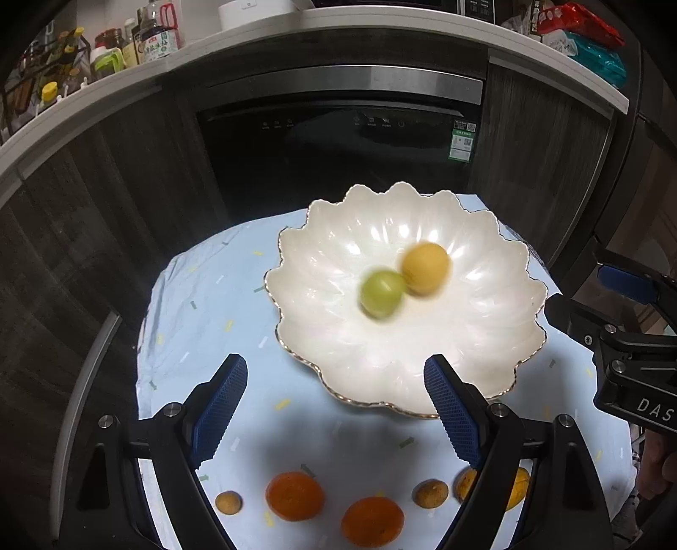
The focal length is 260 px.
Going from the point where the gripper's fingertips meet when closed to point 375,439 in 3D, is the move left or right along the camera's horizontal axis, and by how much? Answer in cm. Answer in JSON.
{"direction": "right", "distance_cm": 3.6}

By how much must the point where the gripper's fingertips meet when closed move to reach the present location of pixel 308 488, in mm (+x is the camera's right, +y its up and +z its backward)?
(-20, -114, -22)

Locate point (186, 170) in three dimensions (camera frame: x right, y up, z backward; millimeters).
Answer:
(-356, 284, -504)

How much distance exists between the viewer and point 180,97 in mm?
383

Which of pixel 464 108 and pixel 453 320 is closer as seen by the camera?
pixel 453 320

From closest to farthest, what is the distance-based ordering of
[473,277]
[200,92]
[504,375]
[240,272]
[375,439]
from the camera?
[504,375] → [375,439] → [473,277] → [240,272] → [200,92]

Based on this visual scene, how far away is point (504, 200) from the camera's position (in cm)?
45.4

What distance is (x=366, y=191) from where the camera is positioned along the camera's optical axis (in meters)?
0.316

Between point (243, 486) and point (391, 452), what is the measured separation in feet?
0.443

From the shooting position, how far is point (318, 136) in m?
0.449

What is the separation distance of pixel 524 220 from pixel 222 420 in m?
0.653

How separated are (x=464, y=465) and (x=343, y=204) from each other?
0.314m

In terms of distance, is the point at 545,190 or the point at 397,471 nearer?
the point at 397,471

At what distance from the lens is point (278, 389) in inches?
9.08

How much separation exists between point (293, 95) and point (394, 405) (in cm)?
50.5

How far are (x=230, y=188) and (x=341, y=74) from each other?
0.387 meters

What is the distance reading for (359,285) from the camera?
29.7cm

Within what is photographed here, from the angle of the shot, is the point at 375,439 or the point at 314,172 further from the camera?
the point at 314,172

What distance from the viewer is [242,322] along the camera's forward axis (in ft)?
0.914

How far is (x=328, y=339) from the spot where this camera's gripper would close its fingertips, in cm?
11.3

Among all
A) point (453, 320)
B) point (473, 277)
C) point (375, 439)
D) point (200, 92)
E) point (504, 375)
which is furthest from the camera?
point (200, 92)

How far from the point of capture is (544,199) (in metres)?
0.410

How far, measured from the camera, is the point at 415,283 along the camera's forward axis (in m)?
0.266

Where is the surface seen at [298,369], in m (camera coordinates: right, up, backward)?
(-0.035, -0.079, -0.244)

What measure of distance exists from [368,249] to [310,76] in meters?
0.338

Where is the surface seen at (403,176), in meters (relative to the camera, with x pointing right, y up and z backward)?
(0.139, 0.229, -0.483)

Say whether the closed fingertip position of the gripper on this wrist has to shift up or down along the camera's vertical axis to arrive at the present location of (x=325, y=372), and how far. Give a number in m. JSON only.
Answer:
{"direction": "down", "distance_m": 0.028}
